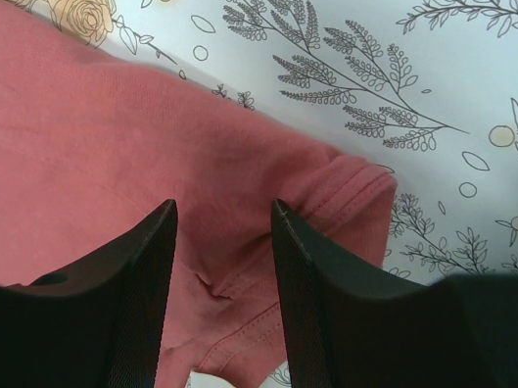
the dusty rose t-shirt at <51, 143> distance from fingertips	8.4 centimeters.
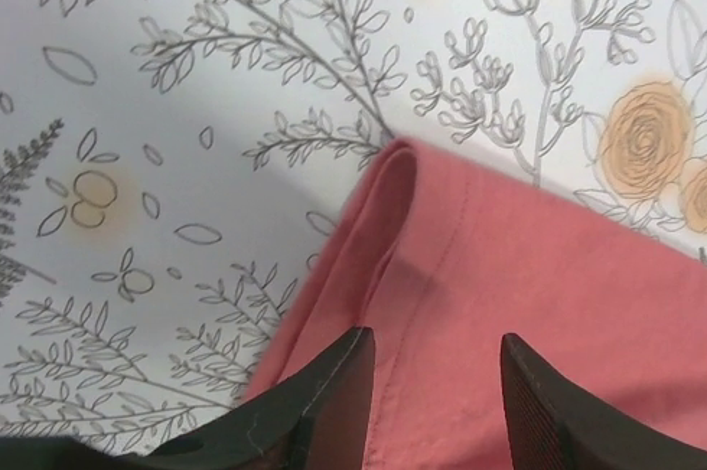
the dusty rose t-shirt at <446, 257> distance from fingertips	2.5 centimeters.
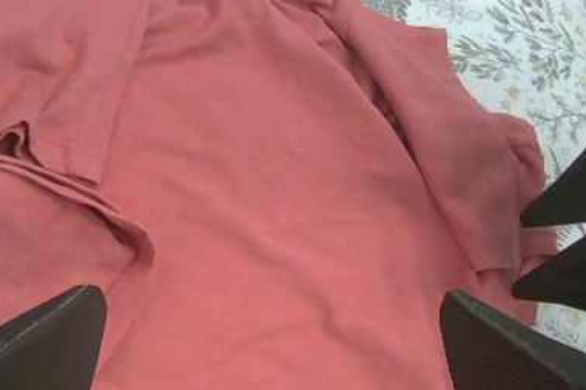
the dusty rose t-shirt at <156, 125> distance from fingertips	21.8 centimeters.
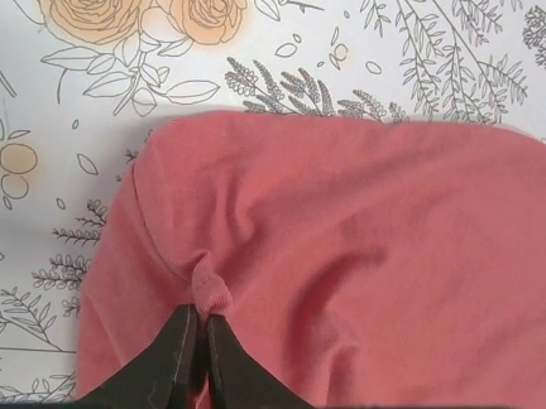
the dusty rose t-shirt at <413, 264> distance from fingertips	12.8 centimeters.
